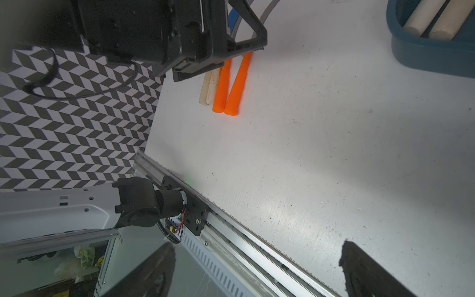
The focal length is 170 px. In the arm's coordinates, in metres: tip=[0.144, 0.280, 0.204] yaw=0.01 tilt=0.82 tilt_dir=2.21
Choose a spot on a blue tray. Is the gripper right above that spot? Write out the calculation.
Blue tray: at (421, 53)
Going straight down, the gripper lands at: (315, 207)
Offset right in the picture ~ 0.124 m
Offset up in the picture ~ 0.161 m
Picture right, in the arm's axes = (cos(yaw), sin(yaw)) = (cos(0.01), sin(0.01)) = (1.000, 0.010)
Picture up, in the arm's axes = (-sin(yaw), cos(yaw)) = (-0.010, 1.000)
Move = offset right * picture right + offset up * picture up = 0.124 * (1.000, 0.010) + 0.161 * (-0.010, 1.000) = (0.122, 0.162) m
Goal = tip + move = (0.144, 0.280) + (0.122, 0.162) = (0.266, 0.442) m
Length of the move = sqrt(0.122**2 + 0.162**2) = 0.203 m
Lined up (within 0.02 m)? 0.203 >= 0.02, so no
